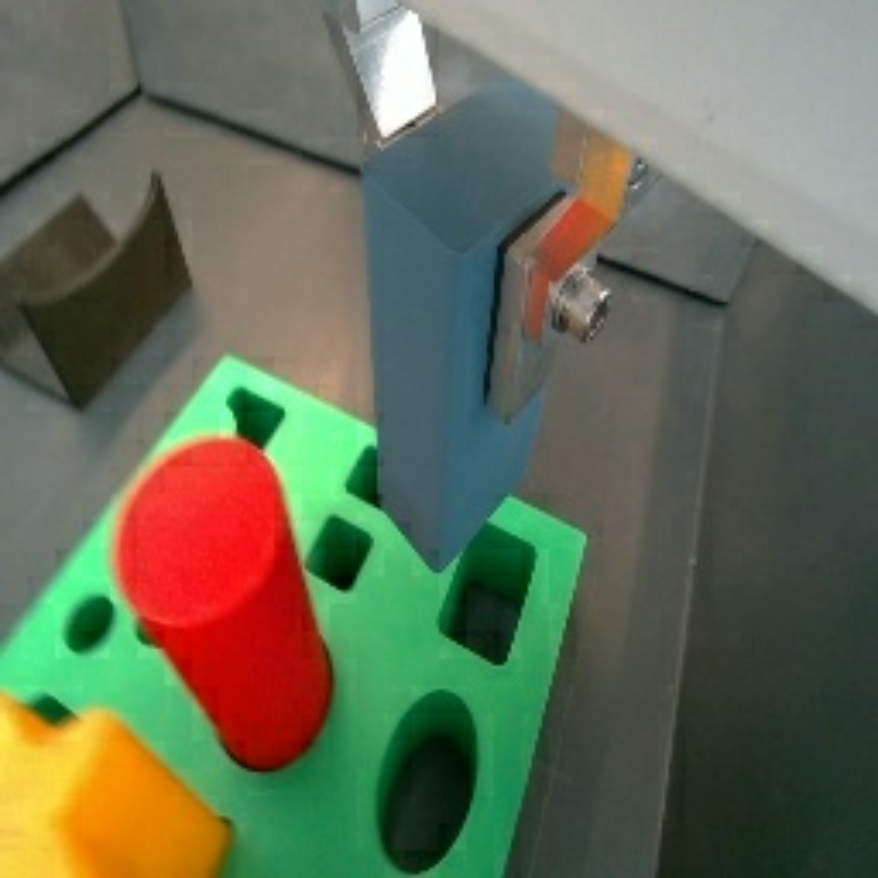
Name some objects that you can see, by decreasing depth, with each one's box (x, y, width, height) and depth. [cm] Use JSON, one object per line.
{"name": "dark gray curved block", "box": [0, 175, 192, 230], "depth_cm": 35.2}
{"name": "green board with holes", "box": [0, 360, 586, 518], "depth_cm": 26.6}
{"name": "red cylinder", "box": [117, 439, 216, 333], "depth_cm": 15.1}
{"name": "yellow block", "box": [0, 693, 230, 185], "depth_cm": 12.6}

